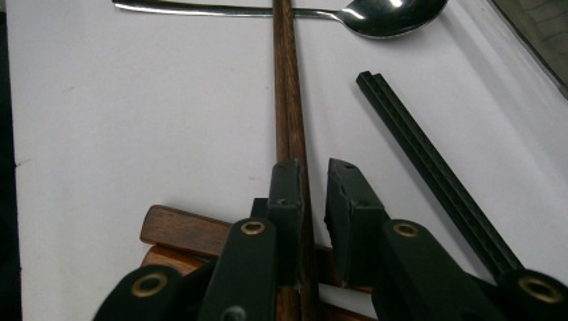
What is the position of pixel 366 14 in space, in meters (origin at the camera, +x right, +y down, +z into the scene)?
(0.043, -0.077, 0.151)

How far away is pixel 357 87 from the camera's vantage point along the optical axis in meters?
0.147

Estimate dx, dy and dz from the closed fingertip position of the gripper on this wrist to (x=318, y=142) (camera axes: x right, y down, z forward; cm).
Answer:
(0.7, -1.5, 2.6)

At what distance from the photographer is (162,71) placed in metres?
0.157

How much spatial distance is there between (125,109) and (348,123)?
114mm

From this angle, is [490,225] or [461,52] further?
[461,52]

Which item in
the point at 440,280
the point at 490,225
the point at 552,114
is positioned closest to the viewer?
the point at 440,280

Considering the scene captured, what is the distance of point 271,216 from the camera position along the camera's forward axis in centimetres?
7.1

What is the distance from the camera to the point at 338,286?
0.110 meters

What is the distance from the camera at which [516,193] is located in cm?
12.5

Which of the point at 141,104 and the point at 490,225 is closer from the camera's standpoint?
the point at 490,225

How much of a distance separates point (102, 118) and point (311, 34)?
11.9 centimetres

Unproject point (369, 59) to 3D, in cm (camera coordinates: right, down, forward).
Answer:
(4.5, -5.3, 15.2)

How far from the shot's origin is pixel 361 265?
0.232 ft

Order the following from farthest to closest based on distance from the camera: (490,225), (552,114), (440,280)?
(552,114) → (490,225) → (440,280)

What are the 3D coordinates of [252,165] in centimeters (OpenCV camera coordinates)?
(-1.5, 0.2, 13.6)

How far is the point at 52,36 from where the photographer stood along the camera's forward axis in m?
0.170

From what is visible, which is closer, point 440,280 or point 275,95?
point 440,280

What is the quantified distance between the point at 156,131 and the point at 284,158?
6.6cm

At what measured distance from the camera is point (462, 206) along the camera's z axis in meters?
0.119

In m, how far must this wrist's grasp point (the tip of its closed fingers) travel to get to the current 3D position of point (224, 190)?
0.042

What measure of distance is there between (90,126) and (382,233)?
0.151 m

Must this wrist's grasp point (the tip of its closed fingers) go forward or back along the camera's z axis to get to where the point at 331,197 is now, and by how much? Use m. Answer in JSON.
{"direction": "back", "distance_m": 0.026}

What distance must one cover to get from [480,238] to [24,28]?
10.34 inches

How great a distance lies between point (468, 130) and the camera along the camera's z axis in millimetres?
136

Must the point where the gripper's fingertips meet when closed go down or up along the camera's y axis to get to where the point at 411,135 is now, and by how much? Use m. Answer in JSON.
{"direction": "up", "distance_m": 0.018}

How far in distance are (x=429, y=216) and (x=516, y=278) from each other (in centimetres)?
7.3
